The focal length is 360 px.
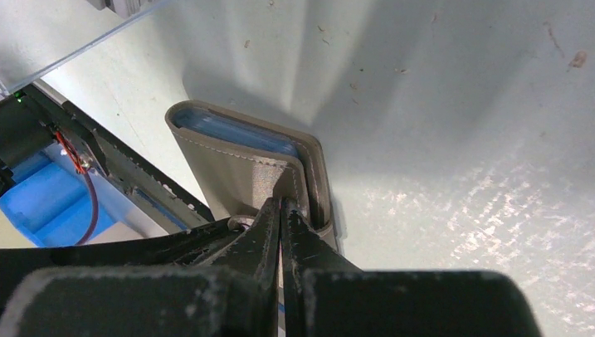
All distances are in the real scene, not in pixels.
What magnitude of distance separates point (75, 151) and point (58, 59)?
0.344 m

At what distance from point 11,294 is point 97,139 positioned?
260 mm

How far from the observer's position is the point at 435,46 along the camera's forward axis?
0.262ft

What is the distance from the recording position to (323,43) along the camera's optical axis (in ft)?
0.321

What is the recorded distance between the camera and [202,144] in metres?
0.148

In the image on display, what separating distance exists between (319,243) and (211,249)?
0.265 feet

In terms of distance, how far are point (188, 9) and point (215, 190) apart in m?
0.081

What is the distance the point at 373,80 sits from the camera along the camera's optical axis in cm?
9.6

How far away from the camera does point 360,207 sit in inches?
5.47

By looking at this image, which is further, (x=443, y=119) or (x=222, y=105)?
(x=222, y=105)

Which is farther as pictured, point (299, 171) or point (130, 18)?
point (299, 171)

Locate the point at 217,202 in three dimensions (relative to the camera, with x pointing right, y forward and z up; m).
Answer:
(-0.041, 0.178, -0.017)

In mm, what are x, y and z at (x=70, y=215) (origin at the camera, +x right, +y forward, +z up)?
(-377, 572, -78)

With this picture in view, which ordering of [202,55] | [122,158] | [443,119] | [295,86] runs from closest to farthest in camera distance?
[443,119], [295,86], [202,55], [122,158]

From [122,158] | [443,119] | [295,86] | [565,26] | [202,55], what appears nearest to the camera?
[565,26]

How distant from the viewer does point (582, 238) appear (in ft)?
0.294

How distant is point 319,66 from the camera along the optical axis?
10.4 centimetres

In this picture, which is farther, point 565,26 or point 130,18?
point 130,18

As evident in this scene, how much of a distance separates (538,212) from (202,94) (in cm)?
12.9

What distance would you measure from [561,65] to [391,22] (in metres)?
0.034

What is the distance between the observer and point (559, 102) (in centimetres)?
7.2

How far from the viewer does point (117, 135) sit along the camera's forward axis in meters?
0.283

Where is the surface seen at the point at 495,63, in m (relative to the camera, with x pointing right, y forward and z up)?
(0.041, 0.075, 0.022)
